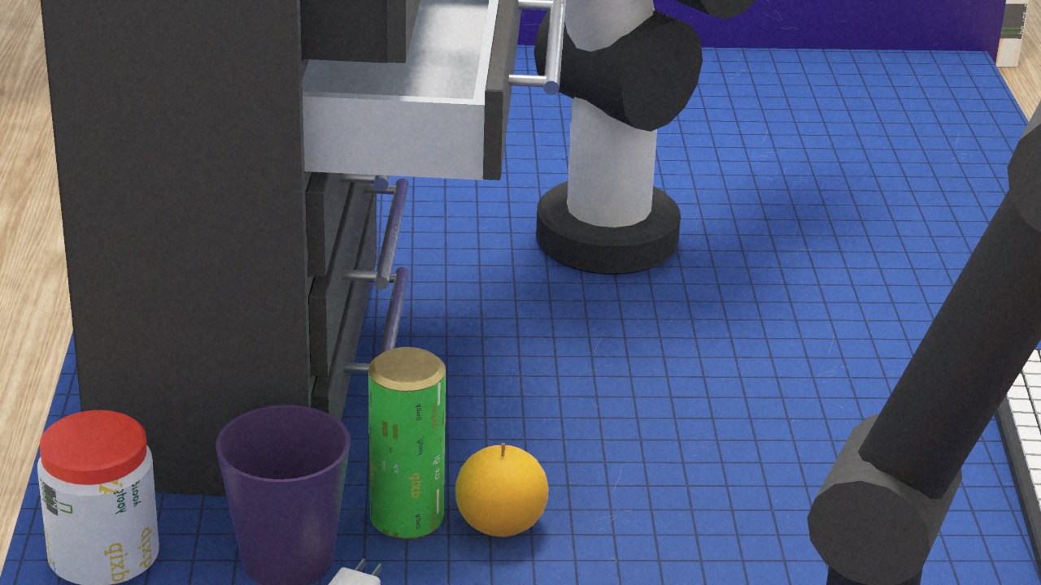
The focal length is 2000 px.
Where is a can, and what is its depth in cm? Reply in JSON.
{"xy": [407, 442], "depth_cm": 137.4}
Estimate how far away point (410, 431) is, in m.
1.369
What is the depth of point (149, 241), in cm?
135.2
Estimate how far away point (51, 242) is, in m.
3.116
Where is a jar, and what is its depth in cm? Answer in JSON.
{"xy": [98, 498], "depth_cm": 132.2}
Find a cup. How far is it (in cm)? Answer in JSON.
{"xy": [289, 509], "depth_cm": 132.4}
